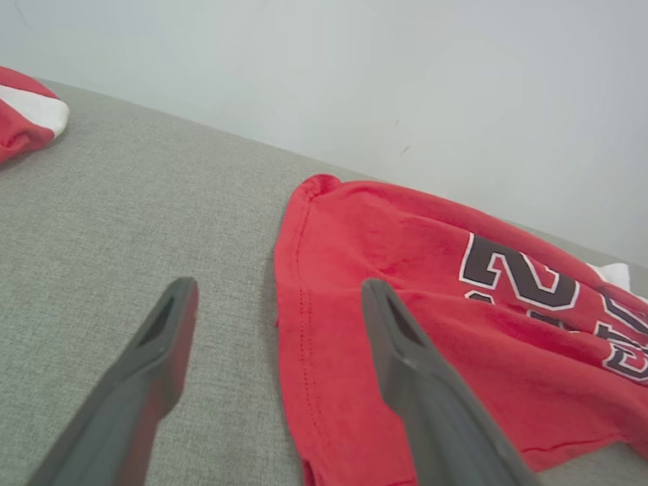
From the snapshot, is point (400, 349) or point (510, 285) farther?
point (510, 285)

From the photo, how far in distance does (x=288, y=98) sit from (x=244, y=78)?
0.070m

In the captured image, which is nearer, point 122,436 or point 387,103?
point 122,436

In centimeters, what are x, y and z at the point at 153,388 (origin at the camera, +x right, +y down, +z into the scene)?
(-3.2, 2.7, 7.1)

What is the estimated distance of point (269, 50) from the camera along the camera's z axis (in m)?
0.588

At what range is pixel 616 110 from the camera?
0.684 m

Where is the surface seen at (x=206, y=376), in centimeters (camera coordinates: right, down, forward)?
(-5.6, 6.4, 18.7)

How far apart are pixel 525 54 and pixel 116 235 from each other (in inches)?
24.48

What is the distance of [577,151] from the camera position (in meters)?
0.713

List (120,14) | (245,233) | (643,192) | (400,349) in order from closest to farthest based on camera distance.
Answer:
1. (400,349)
2. (245,233)
3. (120,14)
4. (643,192)

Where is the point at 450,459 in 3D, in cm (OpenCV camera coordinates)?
(2.1, 3.5, 6.6)

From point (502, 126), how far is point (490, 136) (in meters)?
0.020

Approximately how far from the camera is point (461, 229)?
0.347 meters

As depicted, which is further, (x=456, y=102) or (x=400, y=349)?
(x=456, y=102)

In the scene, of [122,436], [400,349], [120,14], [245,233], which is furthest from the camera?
[120,14]

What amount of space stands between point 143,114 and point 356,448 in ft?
1.230

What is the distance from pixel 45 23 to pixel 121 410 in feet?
2.212

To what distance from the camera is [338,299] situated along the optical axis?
8.70 inches

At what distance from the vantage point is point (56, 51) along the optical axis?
54.9 cm

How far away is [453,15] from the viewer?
595mm

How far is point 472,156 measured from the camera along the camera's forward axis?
700 mm

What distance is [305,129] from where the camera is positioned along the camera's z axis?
64.9 centimetres

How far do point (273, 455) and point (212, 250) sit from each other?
132 mm
